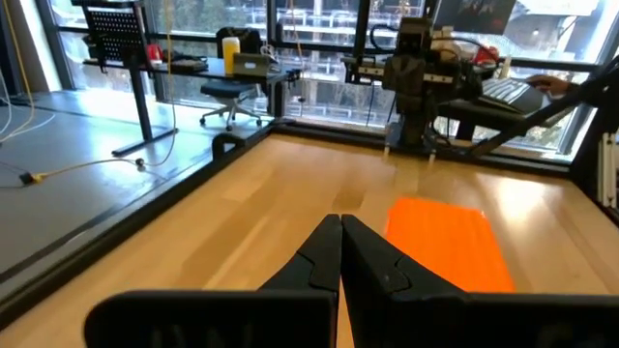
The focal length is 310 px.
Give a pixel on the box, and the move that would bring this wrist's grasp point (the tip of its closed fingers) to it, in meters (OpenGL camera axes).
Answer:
[447, 242], offset (0.150, -0.058, -0.261)

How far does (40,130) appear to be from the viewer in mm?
3110

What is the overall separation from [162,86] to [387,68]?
4196mm

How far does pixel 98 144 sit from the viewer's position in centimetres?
289.8

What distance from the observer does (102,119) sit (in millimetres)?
3561

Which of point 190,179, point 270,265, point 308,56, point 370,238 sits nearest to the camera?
point 370,238

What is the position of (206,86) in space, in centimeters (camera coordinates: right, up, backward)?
(-118.7, 101.6, -349.3)

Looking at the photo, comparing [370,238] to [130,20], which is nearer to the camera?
[370,238]

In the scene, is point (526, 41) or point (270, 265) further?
point (526, 41)

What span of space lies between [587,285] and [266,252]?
1.357 feet

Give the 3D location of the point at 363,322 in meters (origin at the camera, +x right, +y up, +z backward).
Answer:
(0.012, -0.035, -0.076)

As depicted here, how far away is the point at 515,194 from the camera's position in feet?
1.989

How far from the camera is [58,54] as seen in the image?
4.210 meters

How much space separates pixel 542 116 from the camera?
2.150 feet

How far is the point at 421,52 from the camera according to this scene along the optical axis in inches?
22.92

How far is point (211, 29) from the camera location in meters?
3.747

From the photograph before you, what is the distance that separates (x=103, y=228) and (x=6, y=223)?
6.687ft

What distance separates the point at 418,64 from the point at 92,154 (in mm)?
2999
